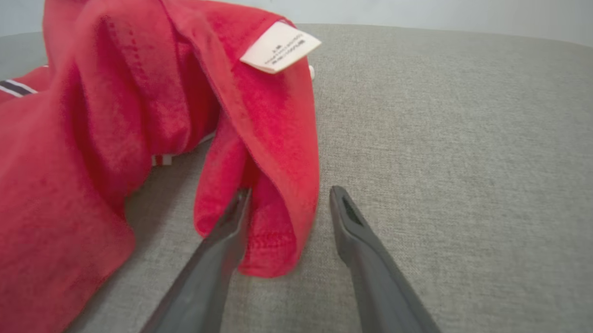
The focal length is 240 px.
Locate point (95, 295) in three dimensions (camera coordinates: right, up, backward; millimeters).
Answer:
(-87, -55, -96)

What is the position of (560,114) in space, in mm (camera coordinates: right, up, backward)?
(186, 37, -160)

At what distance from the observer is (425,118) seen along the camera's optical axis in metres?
0.157

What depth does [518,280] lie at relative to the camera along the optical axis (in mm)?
91

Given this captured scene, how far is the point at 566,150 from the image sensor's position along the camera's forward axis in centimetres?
13.5

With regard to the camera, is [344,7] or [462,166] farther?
[344,7]

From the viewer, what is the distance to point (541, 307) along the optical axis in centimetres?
8.4

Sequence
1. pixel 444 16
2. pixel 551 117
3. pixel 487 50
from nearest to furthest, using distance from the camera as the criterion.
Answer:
pixel 551 117 → pixel 487 50 → pixel 444 16

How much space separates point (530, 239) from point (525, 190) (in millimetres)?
29

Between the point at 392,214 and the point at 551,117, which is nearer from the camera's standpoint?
the point at 392,214

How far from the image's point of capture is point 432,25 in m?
0.436

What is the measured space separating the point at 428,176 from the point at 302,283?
0.086 meters

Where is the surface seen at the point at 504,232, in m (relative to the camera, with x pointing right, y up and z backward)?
(0.096, -0.030, -0.104)

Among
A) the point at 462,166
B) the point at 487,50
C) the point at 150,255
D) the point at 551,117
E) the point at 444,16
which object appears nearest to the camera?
the point at 150,255

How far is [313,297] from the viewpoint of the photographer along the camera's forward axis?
0.092m

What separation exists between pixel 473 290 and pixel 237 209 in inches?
3.98

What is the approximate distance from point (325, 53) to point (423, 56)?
0.290 feet

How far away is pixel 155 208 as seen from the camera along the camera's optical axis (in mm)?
122

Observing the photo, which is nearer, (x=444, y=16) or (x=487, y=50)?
(x=487, y=50)

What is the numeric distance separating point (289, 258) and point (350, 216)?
0.031 m

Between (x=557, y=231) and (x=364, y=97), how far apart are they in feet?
0.427

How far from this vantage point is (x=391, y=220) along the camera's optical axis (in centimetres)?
11.1

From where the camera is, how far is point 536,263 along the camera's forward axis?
9.4cm
